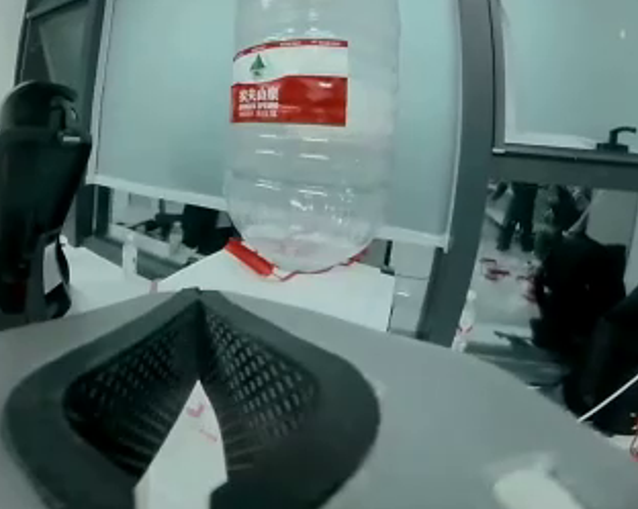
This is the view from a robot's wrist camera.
Q: Tell me the distance between the camera and point column 225, row 285. In centimeters, please. Answer in a sentence.
A: The depth of point column 225, row 285 is 39.8 cm.
Q: Tell me the distance between the camera and point column 90, row 160. In centimeters, please. Answer in a sentence.
A: The depth of point column 90, row 160 is 117.5 cm.
Q: Tell me the distance between the camera and point column 138, row 19. In centimeters, please. Answer in a sentence.
A: The depth of point column 138, row 19 is 94.4 cm.
Q: Tell me the distance between the camera and point column 275, row 176. In centimeters, please. Answer in a sentence.
A: The depth of point column 275, row 176 is 35.6 cm.
Q: Tell me the distance between the camera and point column 160, row 260. In centimeters, please. Answer in a sentence.
A: The depth of point column 160, row 260 is 133.1 cm.
